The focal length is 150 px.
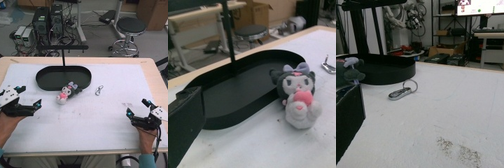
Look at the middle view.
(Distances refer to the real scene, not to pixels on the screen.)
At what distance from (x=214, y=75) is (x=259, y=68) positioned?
0.12 metres

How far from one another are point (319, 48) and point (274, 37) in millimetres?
2084

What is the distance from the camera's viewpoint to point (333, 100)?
0.28 metres

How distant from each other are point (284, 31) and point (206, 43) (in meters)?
1.30

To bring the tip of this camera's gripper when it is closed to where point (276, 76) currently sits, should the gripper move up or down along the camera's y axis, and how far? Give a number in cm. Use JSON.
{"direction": "up", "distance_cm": 2.1}

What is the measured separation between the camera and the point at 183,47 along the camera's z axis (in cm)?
249.6

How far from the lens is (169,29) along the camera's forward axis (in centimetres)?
156.1

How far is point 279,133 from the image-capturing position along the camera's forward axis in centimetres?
23.6

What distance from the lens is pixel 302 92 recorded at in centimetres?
22.7

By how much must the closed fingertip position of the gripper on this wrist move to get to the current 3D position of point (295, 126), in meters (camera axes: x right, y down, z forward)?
(0.048, 0.056, 0.111)

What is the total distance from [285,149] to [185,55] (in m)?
2.38

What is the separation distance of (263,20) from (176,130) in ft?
7.39

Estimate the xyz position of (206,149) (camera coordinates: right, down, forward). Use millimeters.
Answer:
(-66, 97, 229)

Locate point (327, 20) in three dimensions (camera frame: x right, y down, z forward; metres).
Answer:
(1.610, -1.371, 3.133)

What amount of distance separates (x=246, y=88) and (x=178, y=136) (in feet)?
0.91

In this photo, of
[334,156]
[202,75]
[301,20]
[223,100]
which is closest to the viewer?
[334,156]

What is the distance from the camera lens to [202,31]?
1.82 m

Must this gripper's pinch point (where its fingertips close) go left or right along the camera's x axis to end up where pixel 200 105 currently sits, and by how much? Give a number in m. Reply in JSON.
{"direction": "left", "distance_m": 0.046}

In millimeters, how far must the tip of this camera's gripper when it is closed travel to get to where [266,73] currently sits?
275

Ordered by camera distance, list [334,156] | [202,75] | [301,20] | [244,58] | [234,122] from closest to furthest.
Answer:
1. [334,156]
2. [234,122]
3. [202,75]
4. [244,58]
5. [301,20]

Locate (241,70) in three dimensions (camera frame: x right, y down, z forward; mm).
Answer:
(-28, -36, 409)

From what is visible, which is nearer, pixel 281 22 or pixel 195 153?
pixel 195 153

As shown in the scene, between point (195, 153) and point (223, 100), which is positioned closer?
point (195, 153)

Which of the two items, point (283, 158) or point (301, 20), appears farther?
point (301, 20)

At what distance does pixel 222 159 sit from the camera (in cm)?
21.3

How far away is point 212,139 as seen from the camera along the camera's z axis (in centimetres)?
24.3

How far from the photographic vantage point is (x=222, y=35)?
6.465 ft
